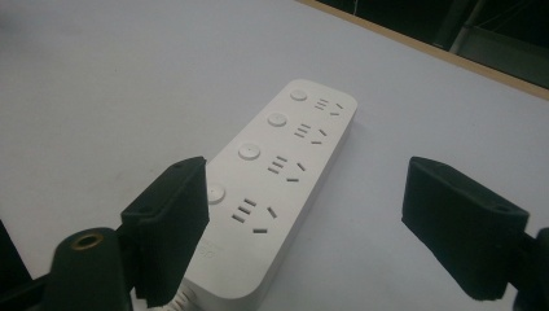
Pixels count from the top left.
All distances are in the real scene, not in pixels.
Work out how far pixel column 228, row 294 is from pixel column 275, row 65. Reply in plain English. I'd say 11.2 inches.
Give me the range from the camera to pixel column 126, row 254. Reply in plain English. Its depth is about 2.4 inches.
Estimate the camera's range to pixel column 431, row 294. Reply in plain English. Close to 6.7 inches.
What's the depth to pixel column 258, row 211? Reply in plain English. I'd say 6.3 inches.
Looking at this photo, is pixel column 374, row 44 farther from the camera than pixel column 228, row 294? Yes.
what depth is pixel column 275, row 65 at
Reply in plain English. Maybe 13.8 inches.
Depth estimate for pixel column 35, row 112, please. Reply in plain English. Around 9.5 inches.
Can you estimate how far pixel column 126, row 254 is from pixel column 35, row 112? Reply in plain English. I'd say 10.2 inches.
